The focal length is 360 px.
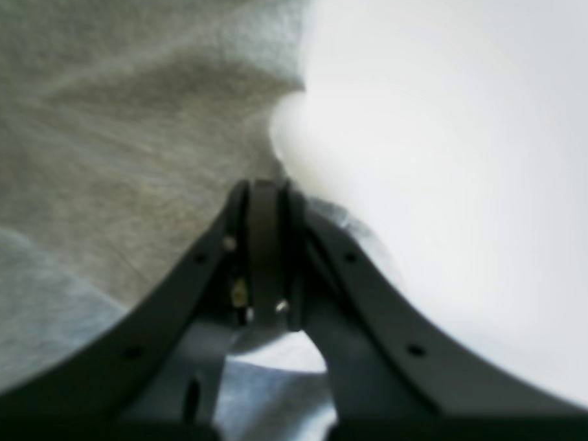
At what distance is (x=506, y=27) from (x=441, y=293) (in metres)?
0.130

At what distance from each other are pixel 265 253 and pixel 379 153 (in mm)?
98

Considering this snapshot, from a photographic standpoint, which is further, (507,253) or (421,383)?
(507,253)

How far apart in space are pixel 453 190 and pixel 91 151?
0.163m

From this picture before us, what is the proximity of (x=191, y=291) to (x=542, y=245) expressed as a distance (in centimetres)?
16.1

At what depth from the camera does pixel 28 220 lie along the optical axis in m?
0.151

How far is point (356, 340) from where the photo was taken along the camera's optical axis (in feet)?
0.232

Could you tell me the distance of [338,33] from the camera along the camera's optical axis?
17.5cm

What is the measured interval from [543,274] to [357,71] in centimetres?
12.6

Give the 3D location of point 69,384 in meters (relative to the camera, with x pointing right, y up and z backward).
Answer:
(-0.033, -0.024, -0.050)

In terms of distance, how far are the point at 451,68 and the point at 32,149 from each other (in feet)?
0.649

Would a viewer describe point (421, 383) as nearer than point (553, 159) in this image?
Yes

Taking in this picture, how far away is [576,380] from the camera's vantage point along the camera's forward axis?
0.156 meters

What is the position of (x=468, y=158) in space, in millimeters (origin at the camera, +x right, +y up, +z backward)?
(80, 28, -169)

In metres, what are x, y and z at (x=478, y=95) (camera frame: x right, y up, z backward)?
(0.087, 0.059, -0.172)

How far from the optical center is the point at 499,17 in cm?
17.4

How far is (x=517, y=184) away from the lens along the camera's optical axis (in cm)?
16.7

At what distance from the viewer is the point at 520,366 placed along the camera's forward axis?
0.157 metres

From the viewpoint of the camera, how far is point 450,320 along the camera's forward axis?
159 millimetres

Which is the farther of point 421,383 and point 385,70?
point 385,70

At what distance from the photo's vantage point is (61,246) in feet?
0.488
